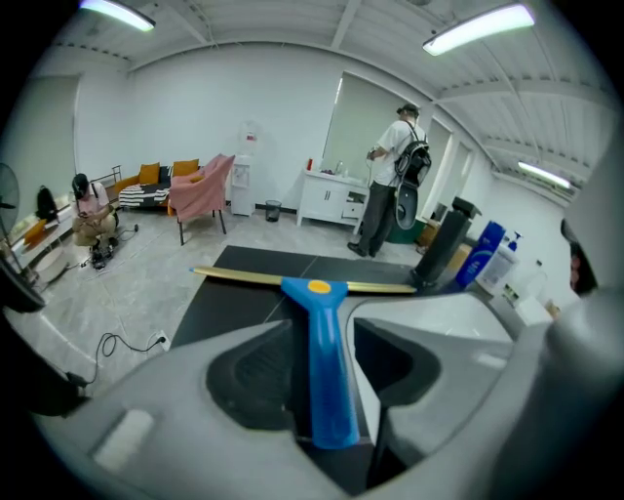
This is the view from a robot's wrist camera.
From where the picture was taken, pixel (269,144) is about 188 centimetres away.
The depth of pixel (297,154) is 204 centimetres.
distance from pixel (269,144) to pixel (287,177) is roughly 58 centimetres
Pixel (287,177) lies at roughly 219 centimetres from the camera.
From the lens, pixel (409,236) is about 248 centimetres away.
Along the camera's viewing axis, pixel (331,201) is 203 centimetres out.
